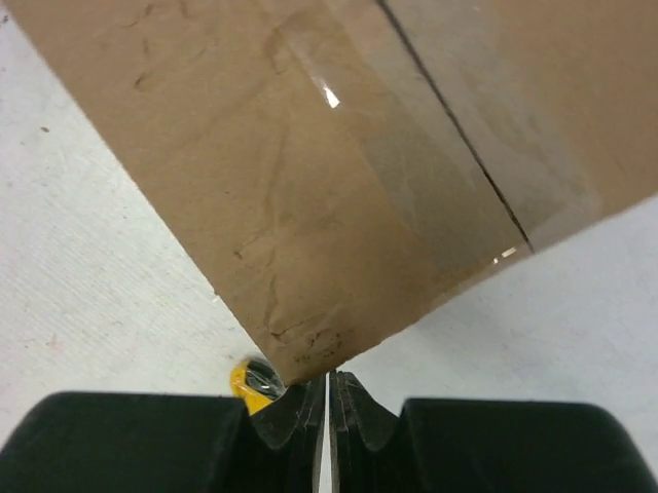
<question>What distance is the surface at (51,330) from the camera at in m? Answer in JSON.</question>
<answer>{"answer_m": 0.241}</answer>
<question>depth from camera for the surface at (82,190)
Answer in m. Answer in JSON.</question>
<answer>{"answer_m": 0.218}</answer>
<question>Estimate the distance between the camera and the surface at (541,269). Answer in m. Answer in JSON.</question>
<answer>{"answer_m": 0.206}</answer>
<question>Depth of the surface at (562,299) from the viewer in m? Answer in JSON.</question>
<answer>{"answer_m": 0.209}</answer>
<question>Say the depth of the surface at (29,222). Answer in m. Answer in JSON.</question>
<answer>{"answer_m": 0.225}</answer>
